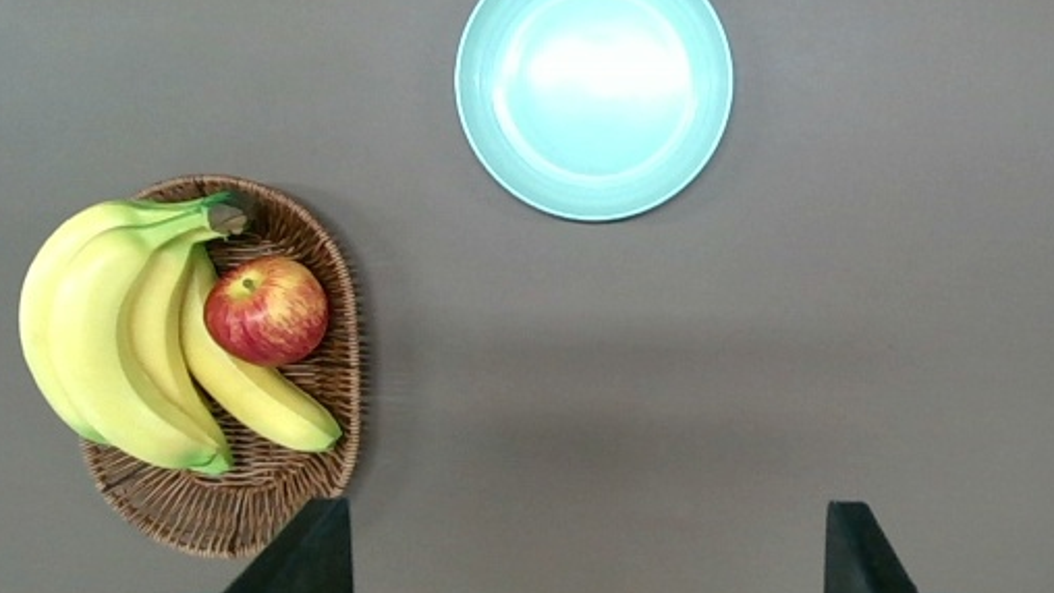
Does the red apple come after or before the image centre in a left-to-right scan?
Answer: before
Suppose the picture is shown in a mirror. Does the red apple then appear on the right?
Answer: yes
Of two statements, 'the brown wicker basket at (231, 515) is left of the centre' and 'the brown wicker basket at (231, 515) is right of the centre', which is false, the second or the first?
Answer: the second
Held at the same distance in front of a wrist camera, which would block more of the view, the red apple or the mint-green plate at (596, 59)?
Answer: the mint-green plate
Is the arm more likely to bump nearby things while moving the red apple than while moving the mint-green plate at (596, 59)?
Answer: no
